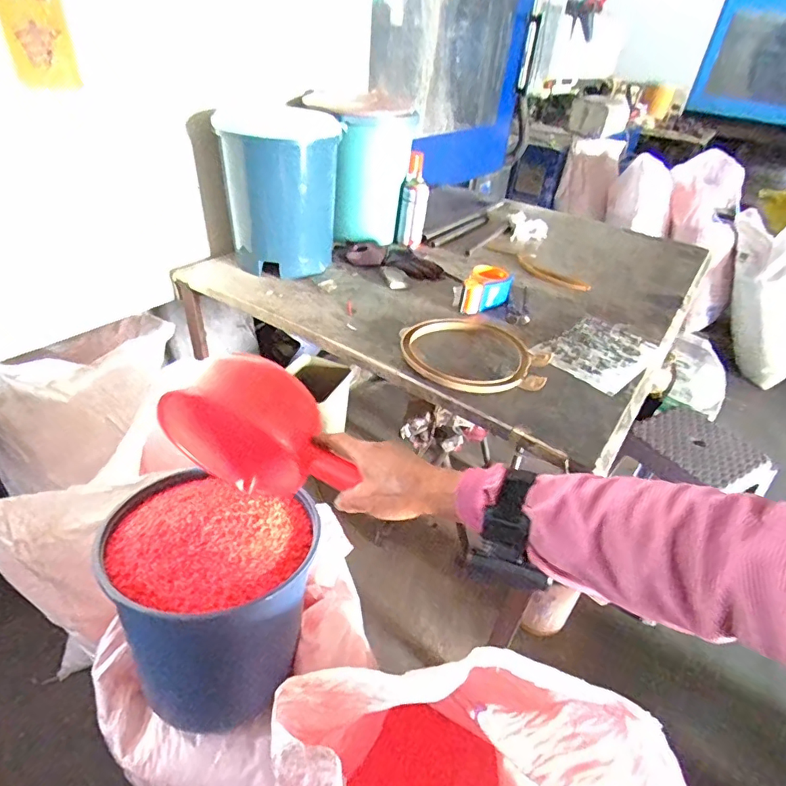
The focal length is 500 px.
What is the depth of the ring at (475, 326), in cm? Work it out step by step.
Endpoints: (401, 355), (551, 355)
True size ≈ 26.9 cm
Size in pixels = 551 − 401 = 150 px
Depth = focal length × true size / size in pixels = 500 × 26.9 / 150 = 89.7 cm
